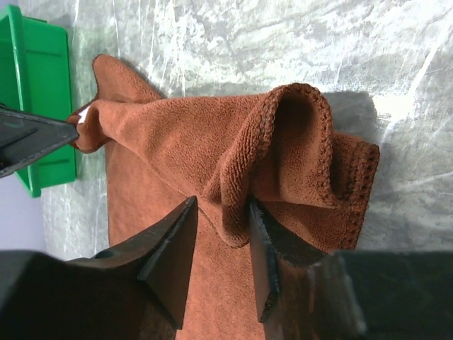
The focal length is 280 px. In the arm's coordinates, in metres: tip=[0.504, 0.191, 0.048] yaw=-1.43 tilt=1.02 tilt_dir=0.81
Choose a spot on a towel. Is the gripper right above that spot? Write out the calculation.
Towel: pixel (271, 146)
Spot straight below the gripper: (222, 203)
Error right in the image ~ 0.031 m
Error up in the image ~ 0.031 m
Image right, in the arm's axes = (cos(yaw), sin(yaw)) = (cos(-1.43), sin(-1.43)) = (0.140, -0.990)
Image up, in the arm's axes = (-sin(yaw), cos(yaw)) = (0.990, 0.140)
Move = error right * image right + error up * image up = 0.031 * (0.140, -0.990) + 0.031 * (0.990, 0.140) = (0.035, -0.026) m
New position = tip + move = (0.504, 0.191) + (0.035, -0.026) = (0.539, 0.165) m
Distance to move = sqrt(0.035**2 + (-0.026)**2) = 0.044 m
Lined up (within 0.02 m)? 0.044 >= 0.02, so no
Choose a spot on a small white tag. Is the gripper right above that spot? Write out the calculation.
Small white tag: pixel (82, 113)
Spot straight below the gripper: (222, 203)
Error right in the image ~ -0.206 m
Error up in the image ~ 0.055 m
Image right, in the arm's axes = (cos(yaw), sin(yaw)) = (cos(-1.43), sin(-1.43)) = (0.140, -0.990)
Image up, in the arm's axes = (-sin(yaw), cos(yaw)) = (0.990, 0.140)
Move = error right * image right + error up * image up = -0.206 * (0.140, -0.990) + 0.055 * (0.990, 0.140) = (0.026, 0.212) m
New position = tip + move = (0.504, 0.191) + (0.026, 0.212) = (0.530, 0.403) m
Distance to move = sqrt(0.026**2 + 0.212**2) = 0.214 m
Lined up (within 0.02 m)? 0.214 >= 0.02, so no
